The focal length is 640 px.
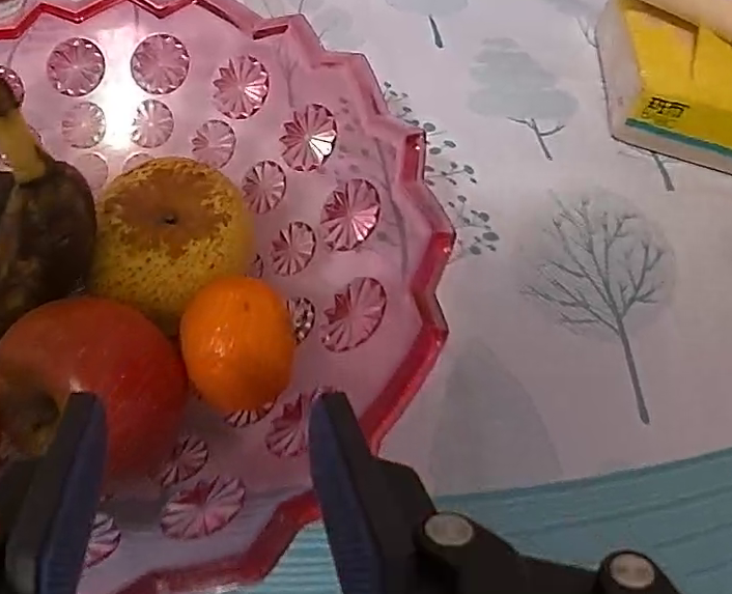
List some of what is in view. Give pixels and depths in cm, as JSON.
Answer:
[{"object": "pear", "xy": [167, 236], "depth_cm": 21.1}]

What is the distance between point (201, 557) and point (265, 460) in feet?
0.142

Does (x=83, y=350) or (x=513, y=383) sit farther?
(x=513, y=383)

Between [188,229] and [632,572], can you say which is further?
[188,229]

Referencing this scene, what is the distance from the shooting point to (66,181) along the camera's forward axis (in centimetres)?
18.0

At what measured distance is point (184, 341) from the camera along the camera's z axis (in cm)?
20.0

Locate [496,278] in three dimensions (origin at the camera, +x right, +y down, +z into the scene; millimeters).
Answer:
(62, -8, 294)

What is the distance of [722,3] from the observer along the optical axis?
29.9 cm

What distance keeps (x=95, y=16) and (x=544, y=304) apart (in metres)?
0.256

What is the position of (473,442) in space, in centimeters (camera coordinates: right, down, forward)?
(4.6, 6.0, 25.7)

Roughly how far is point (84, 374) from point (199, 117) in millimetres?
156

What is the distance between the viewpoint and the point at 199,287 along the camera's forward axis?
213 mm

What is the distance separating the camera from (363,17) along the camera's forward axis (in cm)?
37.1

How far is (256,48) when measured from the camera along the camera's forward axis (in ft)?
0.880

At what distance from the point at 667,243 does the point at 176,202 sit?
254 millimetres

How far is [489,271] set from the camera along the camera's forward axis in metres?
0.296

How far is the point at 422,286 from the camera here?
0.210 metres

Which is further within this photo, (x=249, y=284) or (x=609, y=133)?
(x=609, y=133)
